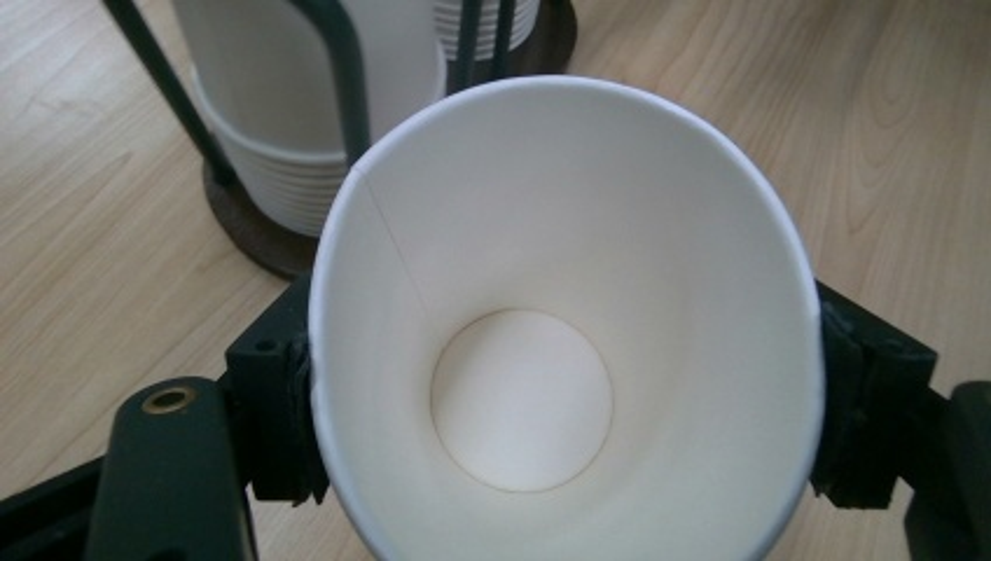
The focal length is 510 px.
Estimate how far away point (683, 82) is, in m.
0.258
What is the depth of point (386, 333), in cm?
9.1
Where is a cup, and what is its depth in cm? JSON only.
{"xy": [562, 316], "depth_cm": 13.1}
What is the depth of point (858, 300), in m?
0.220
